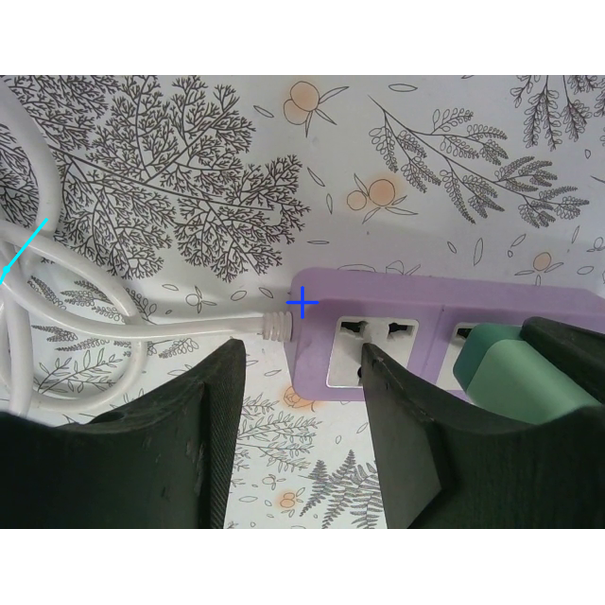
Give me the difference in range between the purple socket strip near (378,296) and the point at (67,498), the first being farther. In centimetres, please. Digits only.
9.6
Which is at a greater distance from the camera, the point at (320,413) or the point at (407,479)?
point at (320,413)
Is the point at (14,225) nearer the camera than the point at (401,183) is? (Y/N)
Y
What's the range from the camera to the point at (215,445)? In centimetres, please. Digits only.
10.3
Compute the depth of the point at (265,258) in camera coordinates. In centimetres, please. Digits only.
16.1
